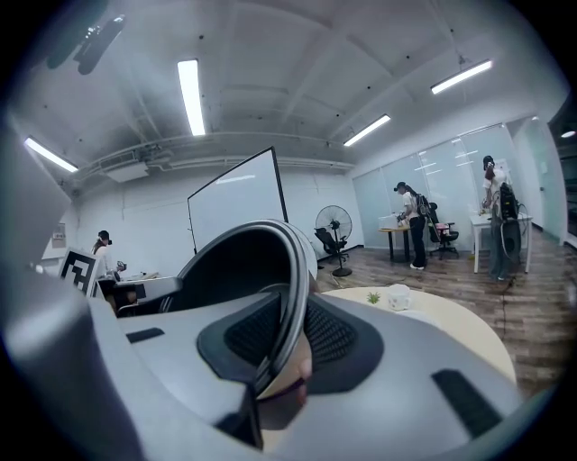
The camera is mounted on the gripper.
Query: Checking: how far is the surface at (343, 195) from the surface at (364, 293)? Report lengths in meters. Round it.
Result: Approximately 4.0 metres.
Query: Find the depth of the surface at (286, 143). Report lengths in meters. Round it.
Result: Approximately 3.4 metres.
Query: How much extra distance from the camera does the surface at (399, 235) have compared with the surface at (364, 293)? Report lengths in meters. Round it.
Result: Approximately 2.4 metres.
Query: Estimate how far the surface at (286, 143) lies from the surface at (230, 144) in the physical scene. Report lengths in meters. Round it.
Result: Approximately 1.5 metres.
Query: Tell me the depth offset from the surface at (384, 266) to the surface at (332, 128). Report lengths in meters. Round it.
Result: Approximately 0.8 metres.
